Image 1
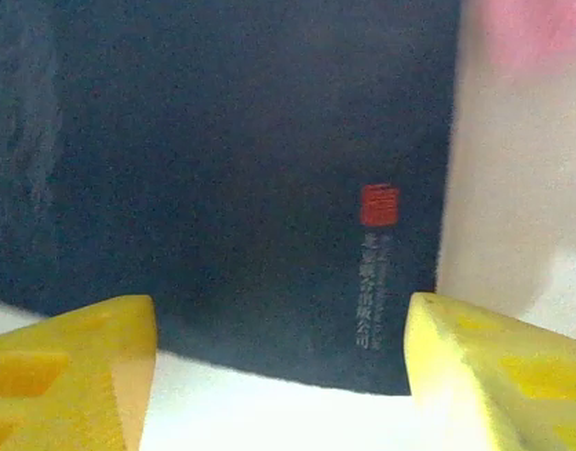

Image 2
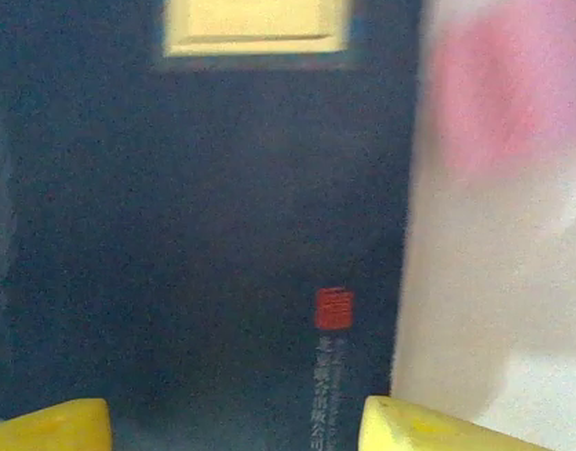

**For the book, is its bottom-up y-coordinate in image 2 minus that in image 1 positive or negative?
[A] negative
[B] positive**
[A]

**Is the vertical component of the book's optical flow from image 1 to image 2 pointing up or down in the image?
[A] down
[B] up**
[A]

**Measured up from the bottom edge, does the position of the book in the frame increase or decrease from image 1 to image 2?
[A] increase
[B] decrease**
[B]

